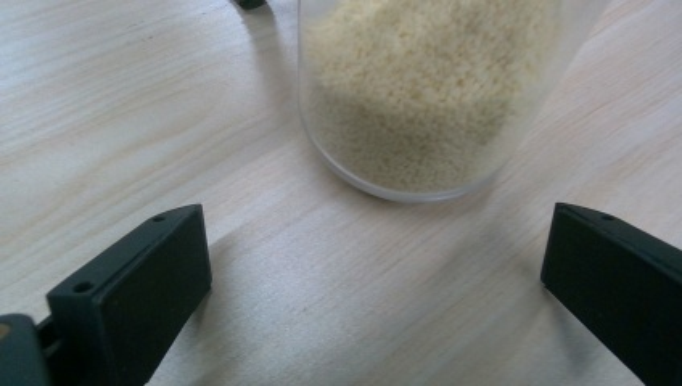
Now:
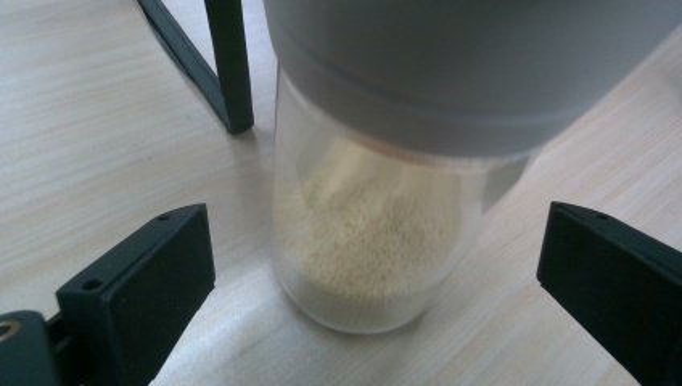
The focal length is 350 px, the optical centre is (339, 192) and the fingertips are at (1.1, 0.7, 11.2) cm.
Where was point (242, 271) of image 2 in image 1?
[265, 148]
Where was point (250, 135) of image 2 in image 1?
[266, 10]
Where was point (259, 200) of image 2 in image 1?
[282, 74]
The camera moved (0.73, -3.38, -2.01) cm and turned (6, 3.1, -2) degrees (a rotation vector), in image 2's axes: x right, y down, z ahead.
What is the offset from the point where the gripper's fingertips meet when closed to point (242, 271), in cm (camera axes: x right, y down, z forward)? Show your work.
Same point in image 1: (265, 148)
Lens distortion: small
Without the rotation = (265, 148) rotated by (-6, -3.1, 2) degrees = (247, 182)
Disparity in y = 182 - 271 = -89 px
Pixels from centre = 182 - 192 = -10 px
Depth = (focal length * move down - pixels from centre * move ahead) / disparity = (350 * (-3.38) - (-10) * (-2.01)) / (-89) = (-1183 - 20.1) / (-89) = -1203.1 / (-89) = 13.5 cm
Right of the camera = (x - centre x) * depth / focal length = (242 - 339) * 13.5 / 350 = -3.7 cm
Down from the camera = (y - centre y) * depth / focal length = (271 - 192) * 13.5 / 350 = 3.0 cm
From the fingertips = (right, down, depth) - fingertips = (-3.7, 3.0, 13.5) - (1.1, 0.7, 11.2) = (-4.8, 2.3, 2.3) cm
Would the fingertips close on that exact spot? no
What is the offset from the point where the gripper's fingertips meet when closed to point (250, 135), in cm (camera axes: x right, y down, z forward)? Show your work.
Same point in image 1: (266, 10)
Lens distortion: small
Without the rotation = (266, 10) rotated by (-6, -3.1, 2) degrees = (256, 50)
Disparity in y = 50 - 135 = -85 px
Pixels from centre = 50 - 192 = -142 px
Depth = (focal length * move down - pixels from centre * move ahead) / disparity = (350 * (-3.38) - (-142) * (-2.01)) / (-85) = (-1183 - 285.42) / (-85) = -1468.42 / (-85) = 17.3 cm
Right of the camera = (x - centre x) * depth / focal length = (250 - 339) * 17.3 / 350 = -4.4 cm
Down from the camera = (y - centre y) * depth / focal length = (135 - 192) * 17.3 / 350 = -2.8 cm
From the fingertips = (right, down, depth) - fingertips = (-4.4, -2.8, 17.3) - (1.1, 0.7, 11.2) = (-5.5, -3.5, 6.1) cm
Would the fingertips close on that exact spot? no
